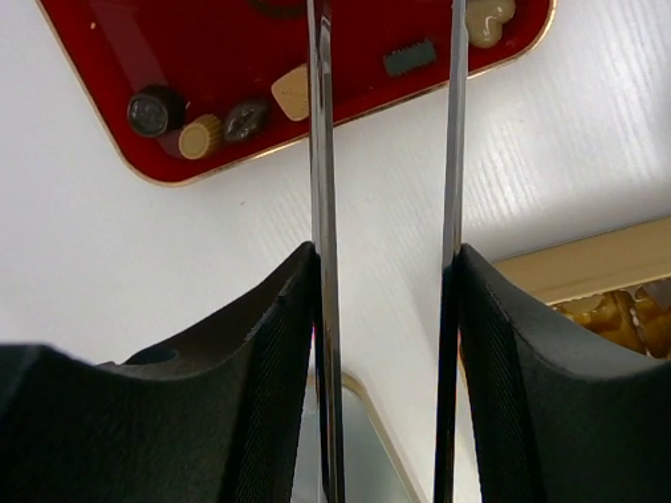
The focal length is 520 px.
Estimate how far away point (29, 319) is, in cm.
34.3
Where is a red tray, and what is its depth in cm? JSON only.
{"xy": [141, 13], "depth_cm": 27.5}
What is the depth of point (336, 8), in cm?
26.4
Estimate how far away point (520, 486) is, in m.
0.075
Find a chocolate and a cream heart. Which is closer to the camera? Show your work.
Chocolate: pixel (155, 109), depth ≈ 27.3 cm
Cream heart: pixel (492, 9), depth ≈ 24.7 cm
Comparison: 24.7 < 27.3
Answer: cream heart
